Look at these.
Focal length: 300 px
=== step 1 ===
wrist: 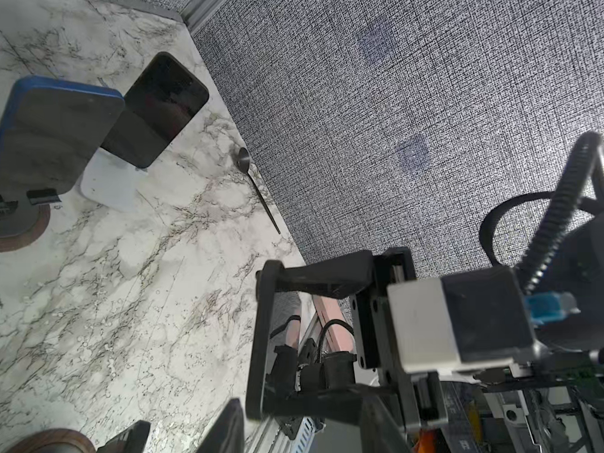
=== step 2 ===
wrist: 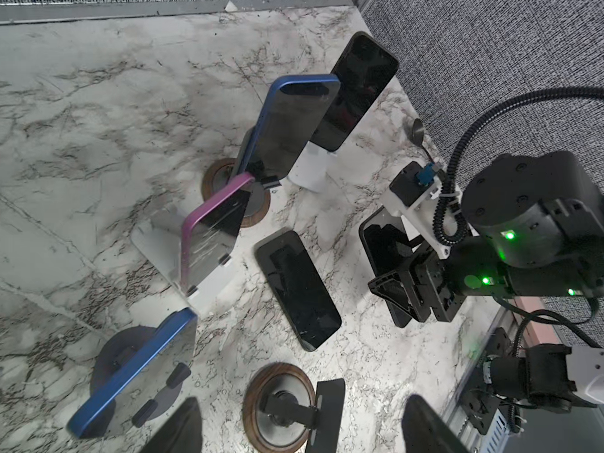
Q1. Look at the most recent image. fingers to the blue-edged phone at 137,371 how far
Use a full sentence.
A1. The straight-line distance between the gripper tips and the blue-edged phone at 137,371 is 9.2 cm.

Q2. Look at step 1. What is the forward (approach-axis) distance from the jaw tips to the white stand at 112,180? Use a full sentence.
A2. The approach depth from the fingertips to the white stand at 112,180 is about 35.0 cm.

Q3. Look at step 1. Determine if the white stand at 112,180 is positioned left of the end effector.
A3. Yes

